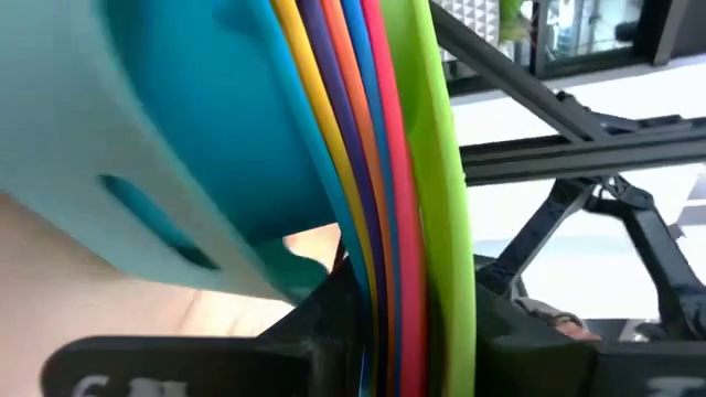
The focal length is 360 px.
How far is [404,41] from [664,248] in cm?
59.9

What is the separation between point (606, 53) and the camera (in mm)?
2829

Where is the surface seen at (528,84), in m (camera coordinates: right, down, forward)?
(0.148, -0.101, 0.304)

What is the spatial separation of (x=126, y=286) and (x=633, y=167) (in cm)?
39.8

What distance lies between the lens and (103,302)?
0.101 metres

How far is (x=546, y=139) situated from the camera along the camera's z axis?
339mm

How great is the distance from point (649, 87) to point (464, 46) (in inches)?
132.70

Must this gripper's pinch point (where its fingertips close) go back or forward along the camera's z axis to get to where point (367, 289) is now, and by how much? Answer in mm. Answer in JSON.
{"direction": "back", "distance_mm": 30}

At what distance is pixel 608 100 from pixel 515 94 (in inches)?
124.65

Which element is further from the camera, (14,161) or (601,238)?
(601,238)

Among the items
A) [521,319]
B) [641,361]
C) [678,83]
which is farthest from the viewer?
[678,83]

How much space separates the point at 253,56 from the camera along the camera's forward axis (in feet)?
0.244

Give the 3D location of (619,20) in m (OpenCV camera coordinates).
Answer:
(2.010, -1.390, 2.695)

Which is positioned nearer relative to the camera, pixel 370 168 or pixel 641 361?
pixel 641 361

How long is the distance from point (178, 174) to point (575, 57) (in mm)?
3669

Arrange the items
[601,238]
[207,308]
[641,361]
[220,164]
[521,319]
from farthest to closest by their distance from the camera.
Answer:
[601,238] → [207,308] → [220,164] → [521,319] → [641,361]

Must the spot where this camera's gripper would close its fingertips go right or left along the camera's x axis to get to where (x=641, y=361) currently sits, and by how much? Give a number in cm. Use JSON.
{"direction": "right", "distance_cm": 1.8}

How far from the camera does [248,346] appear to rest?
0.115ft

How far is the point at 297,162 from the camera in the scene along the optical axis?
0.272 ft

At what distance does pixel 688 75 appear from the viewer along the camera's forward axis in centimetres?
269.6

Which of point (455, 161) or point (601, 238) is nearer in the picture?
point (455, 161)

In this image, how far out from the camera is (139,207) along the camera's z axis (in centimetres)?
9.3

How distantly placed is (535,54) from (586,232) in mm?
1590

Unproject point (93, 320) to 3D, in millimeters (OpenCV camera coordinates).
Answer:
(-73, 33, 97)

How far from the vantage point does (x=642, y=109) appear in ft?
8.946

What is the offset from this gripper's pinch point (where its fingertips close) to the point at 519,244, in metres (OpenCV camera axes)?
(0.241, 0.046, 0.439)

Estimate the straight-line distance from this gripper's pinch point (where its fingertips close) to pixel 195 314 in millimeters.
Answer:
81
